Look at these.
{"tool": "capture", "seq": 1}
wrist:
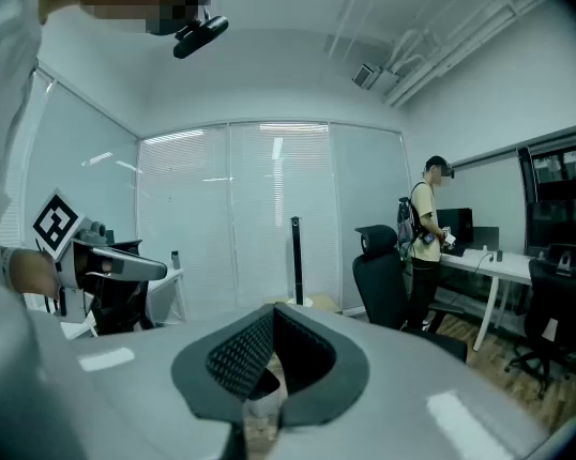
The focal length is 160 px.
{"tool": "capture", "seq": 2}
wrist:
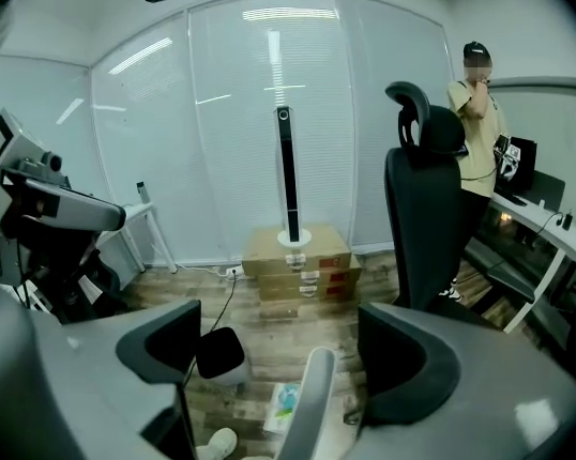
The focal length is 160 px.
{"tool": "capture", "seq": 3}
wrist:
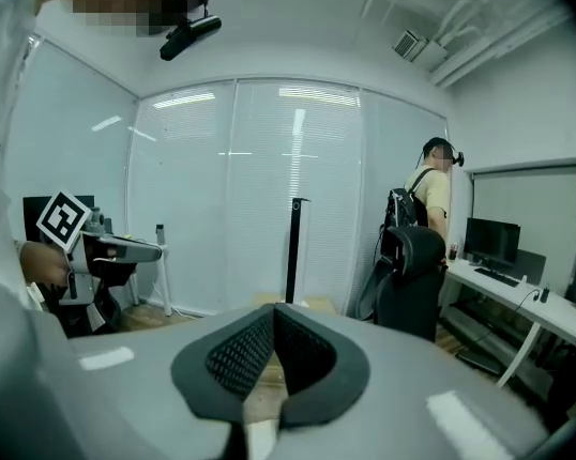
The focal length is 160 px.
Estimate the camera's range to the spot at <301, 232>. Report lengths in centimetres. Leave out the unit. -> 107
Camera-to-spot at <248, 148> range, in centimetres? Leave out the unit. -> 124
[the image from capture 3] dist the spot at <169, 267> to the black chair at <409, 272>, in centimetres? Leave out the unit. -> 181
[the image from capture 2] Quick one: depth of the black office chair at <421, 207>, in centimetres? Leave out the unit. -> 27
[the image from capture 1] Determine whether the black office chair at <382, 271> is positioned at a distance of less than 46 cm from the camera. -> No.
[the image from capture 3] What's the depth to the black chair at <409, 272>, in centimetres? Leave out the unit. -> 39
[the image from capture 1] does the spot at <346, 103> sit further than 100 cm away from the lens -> Yes.
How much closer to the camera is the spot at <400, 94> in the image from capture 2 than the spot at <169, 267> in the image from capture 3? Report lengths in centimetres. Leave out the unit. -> 110
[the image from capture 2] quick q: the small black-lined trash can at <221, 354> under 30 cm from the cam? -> No.
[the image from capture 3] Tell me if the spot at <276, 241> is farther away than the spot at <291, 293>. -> Yes.
